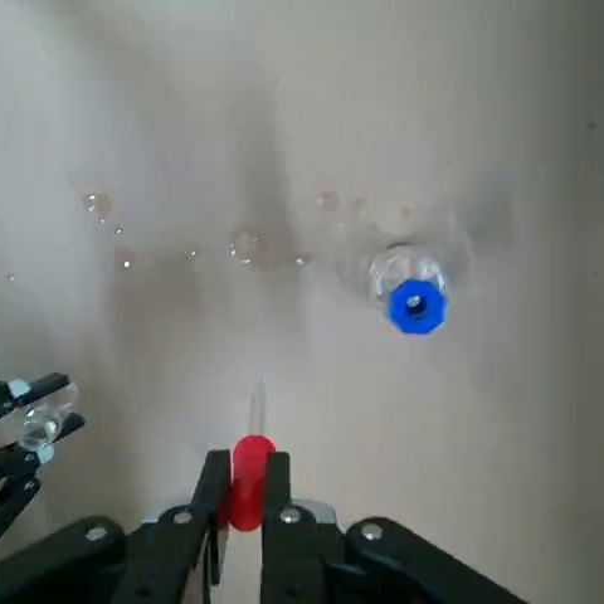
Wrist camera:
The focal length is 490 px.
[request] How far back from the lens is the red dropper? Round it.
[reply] about 15 centimeters
